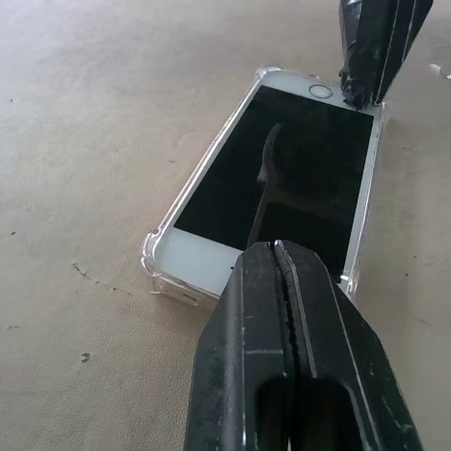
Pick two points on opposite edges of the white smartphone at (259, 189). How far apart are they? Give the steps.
Real size ≈ 6.1 cm
Endpoints: (191, 178), (367, 208)
Size in pixels = √((367 - 191)² + (208 - 178)²) = 179 px
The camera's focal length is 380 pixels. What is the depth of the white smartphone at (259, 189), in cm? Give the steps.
Distance = focal length × real size / size in pixels = 380 × 6.1 / 179 = 12.9 cm
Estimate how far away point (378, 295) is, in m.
0.12
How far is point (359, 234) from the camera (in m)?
0.12
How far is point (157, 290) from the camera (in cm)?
11.0
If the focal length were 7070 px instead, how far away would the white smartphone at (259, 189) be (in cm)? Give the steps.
Distance = focal length × real size / size in pixels = 7070 × 6.1 / 179 = 240.9 cm
